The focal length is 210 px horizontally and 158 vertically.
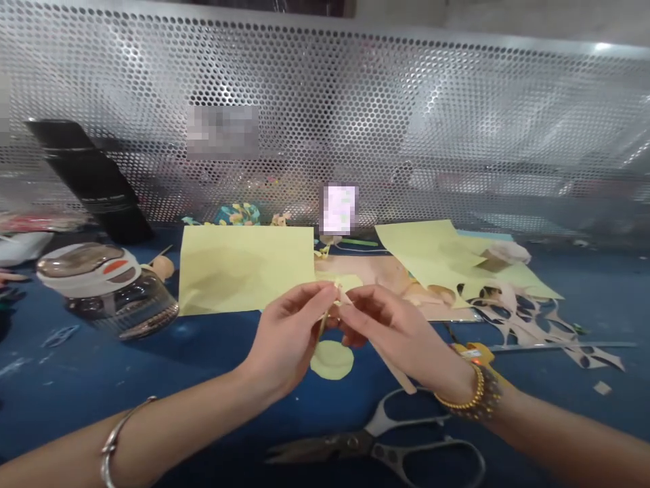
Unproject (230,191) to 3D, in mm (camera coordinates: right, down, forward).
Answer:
(-242, -179, 541)

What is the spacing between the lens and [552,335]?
1.137 feet

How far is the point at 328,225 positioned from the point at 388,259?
7.10 inches

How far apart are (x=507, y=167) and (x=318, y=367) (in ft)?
2.13

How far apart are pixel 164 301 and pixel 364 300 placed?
0.970ft

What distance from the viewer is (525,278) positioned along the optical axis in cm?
45.1

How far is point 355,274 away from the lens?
44.2cm

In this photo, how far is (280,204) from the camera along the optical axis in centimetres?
53.4

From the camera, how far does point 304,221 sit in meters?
0.54

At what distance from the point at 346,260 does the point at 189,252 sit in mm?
309

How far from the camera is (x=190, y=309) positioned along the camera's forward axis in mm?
341

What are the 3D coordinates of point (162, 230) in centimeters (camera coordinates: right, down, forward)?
(-43.8, -4.8, 56.8)

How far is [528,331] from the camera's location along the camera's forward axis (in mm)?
350

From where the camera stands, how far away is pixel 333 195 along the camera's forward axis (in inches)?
19.84

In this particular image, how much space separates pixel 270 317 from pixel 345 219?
36.6 centimetres

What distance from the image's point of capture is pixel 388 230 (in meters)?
0.55

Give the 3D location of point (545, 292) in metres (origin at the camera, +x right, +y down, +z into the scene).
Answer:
(0.432, 0.126, 0.421)
